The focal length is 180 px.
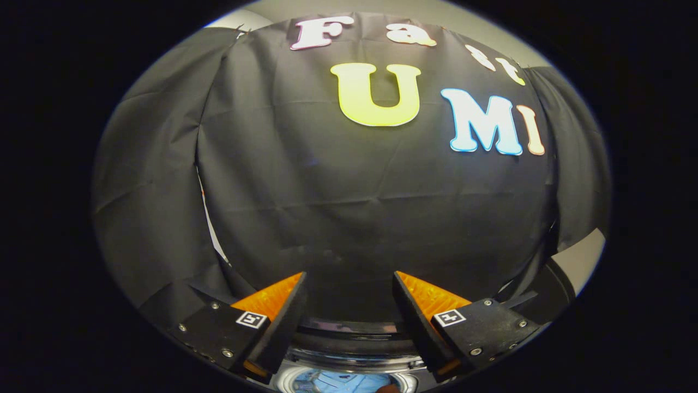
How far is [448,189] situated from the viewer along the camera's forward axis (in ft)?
1.902

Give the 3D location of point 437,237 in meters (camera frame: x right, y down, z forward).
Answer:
(0.317, 0.148, 0.626)

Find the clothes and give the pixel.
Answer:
(338, 382)

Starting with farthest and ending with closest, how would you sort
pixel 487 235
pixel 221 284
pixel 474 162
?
pixel 487 235
pixel 474 162
pixel 221 284

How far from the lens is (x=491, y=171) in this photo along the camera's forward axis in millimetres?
538

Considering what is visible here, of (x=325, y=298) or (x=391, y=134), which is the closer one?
(x=391, y=134)

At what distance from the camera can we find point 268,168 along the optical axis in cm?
49.3

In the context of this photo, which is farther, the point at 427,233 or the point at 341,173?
the point at 427,233

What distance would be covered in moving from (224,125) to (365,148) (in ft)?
1.570

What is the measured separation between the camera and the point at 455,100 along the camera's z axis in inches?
19.08

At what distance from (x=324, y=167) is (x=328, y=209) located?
5.99 inches

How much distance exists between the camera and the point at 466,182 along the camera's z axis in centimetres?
56.6

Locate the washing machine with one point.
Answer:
(349,349)

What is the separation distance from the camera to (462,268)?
66.2 centimetres

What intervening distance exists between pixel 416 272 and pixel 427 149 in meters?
0.557

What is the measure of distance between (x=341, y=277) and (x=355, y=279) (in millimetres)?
60

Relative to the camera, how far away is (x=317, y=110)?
1.623ft

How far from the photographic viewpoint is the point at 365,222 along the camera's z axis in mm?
602

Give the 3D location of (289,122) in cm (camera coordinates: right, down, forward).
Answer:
(-20.4, -29.3, 48.3)
